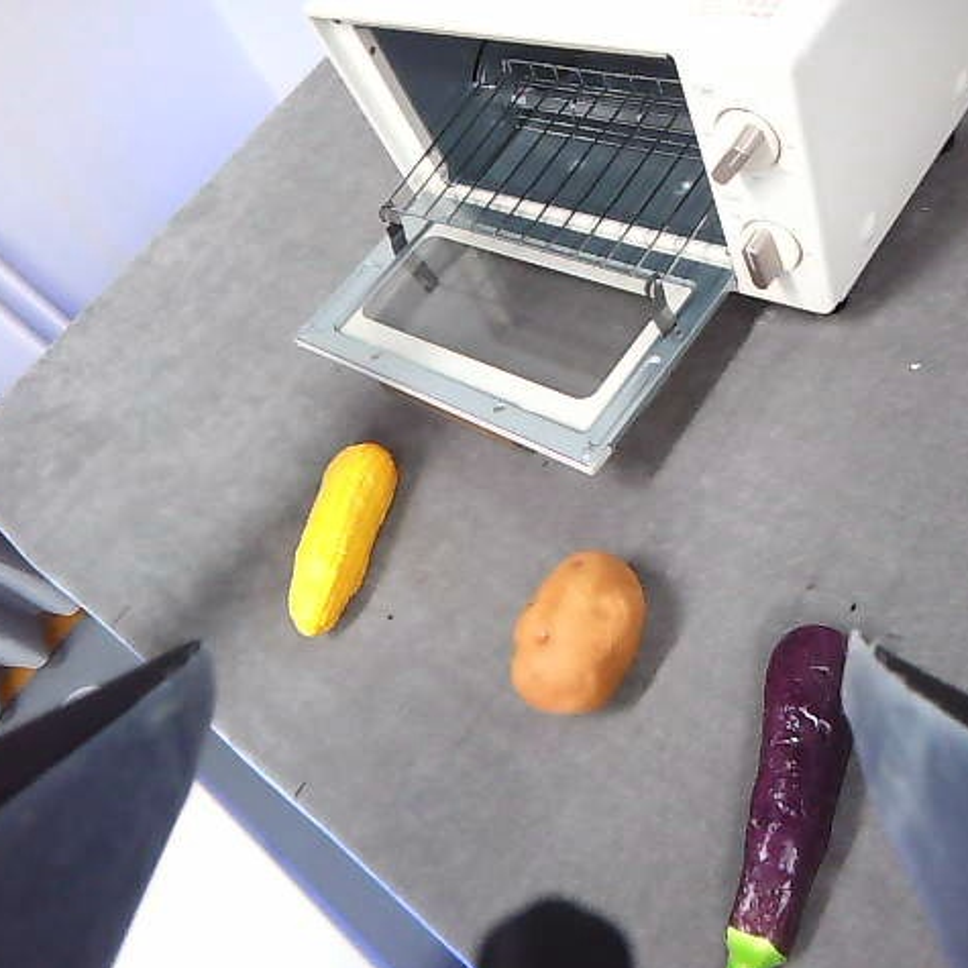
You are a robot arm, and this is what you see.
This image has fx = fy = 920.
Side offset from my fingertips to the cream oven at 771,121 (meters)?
0.110 meters to the right
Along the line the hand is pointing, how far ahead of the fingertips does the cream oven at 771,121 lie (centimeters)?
~35.9 centimeters
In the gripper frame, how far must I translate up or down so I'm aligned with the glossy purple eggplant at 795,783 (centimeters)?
20.0 centimeters down
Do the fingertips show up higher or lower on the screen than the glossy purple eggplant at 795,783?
higher
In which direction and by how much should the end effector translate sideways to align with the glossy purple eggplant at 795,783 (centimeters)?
11.4 centimeters to the right
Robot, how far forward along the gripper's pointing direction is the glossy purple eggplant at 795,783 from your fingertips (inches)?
~8.6 inches
